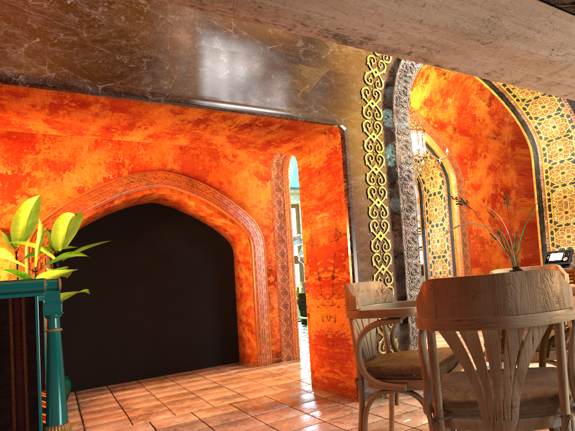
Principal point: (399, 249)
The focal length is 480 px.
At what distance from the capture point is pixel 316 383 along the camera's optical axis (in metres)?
5.38

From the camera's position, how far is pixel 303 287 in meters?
13.5

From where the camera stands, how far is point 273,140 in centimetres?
499

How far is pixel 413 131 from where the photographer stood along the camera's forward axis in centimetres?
807

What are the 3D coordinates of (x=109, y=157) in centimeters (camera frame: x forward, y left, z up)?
(632, 390, 122)

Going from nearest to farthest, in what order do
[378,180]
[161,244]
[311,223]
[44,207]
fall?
[378,180], [311,223], [44,207], [161,244]

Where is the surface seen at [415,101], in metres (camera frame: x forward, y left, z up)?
(9.39, -0.19, 2.90)

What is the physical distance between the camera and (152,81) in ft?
12.3

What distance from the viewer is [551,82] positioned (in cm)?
339

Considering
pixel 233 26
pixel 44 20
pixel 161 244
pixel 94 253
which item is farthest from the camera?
pixel 161 244

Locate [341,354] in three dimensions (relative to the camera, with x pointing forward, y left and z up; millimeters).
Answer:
(4898, 608, -1072)

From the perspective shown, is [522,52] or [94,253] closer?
[522,52]

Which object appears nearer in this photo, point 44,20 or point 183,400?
point 44,20

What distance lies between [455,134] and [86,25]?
7461mm

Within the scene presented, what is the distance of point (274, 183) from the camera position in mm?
7622

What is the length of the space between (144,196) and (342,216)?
356 centimetres

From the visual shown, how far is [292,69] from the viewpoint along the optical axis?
4.48m

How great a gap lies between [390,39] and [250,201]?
5.35 m

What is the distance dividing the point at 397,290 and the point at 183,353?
4264mm

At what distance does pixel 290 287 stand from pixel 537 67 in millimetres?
5499

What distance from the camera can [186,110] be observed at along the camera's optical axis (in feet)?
13.0

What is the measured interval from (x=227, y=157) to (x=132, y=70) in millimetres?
3603
